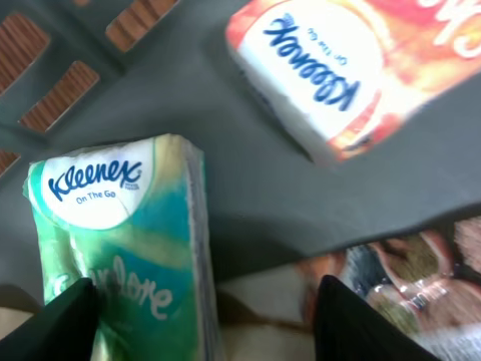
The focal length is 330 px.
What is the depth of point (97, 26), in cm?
8.5
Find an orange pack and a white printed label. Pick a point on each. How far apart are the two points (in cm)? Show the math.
Orange pack: pixel (345, 60), depth: about 8.0 cm
White printed label: pixel (95, 184), depth: about 8.5 cm
Difference in the image plane: about 7.0 cm
Depth difference = 8.5 - 8.0 = 0.5 cm
Distance = sqrt(difference in the image plane^2 + depth difference^2) = sqrt(7.0^2 + 0.5^2) = 7.0 cm
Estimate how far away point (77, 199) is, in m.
0.086
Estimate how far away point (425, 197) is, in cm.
9.9
